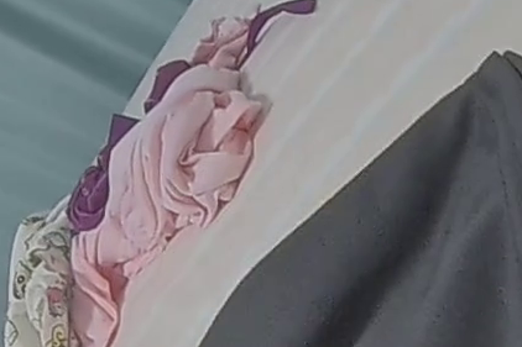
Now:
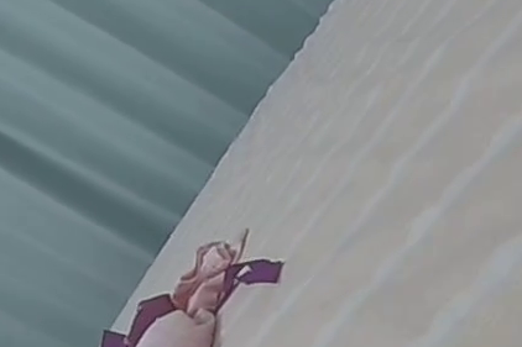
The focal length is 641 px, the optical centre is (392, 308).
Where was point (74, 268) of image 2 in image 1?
[49, 123]
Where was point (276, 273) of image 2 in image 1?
[311, 6]
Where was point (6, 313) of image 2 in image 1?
out of view
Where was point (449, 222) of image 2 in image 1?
out of view
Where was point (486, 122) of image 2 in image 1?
out of view
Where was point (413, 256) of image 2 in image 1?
out of view
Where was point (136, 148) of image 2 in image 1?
out of view
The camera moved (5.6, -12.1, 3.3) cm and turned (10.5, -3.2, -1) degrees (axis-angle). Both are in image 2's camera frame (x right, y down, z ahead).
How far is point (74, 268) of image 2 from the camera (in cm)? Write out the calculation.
In image 1: (49, 123)
Lens distortion: too large to triangulate
Depth by eye ≈ 181.6 cm
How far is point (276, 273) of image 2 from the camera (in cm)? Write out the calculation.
In image 1: (311, 6)
Lens distortion: too large to triangulate
Depth by eye ≈ 48.0 cm
